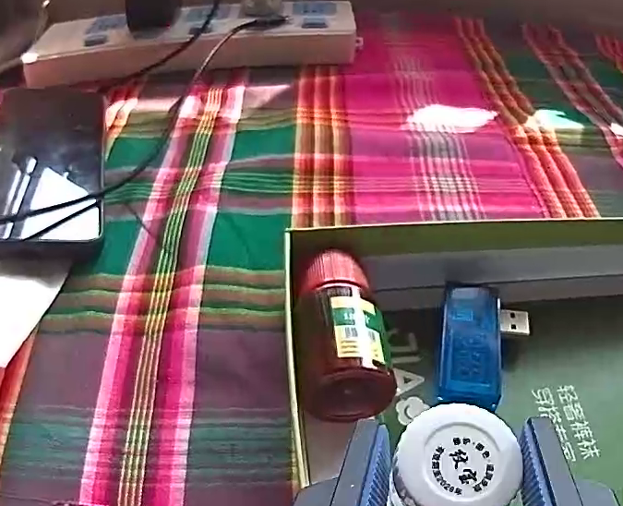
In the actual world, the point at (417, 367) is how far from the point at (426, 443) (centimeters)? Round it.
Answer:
~10 centimeters
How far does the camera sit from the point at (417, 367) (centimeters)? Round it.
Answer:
~20 centimeters
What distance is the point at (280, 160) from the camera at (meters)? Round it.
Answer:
~0.30 meters
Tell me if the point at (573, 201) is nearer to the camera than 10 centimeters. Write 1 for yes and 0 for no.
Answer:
0
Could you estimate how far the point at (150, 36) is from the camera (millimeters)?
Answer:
~385 millimeters
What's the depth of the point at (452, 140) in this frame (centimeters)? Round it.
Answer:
~32 centimeters
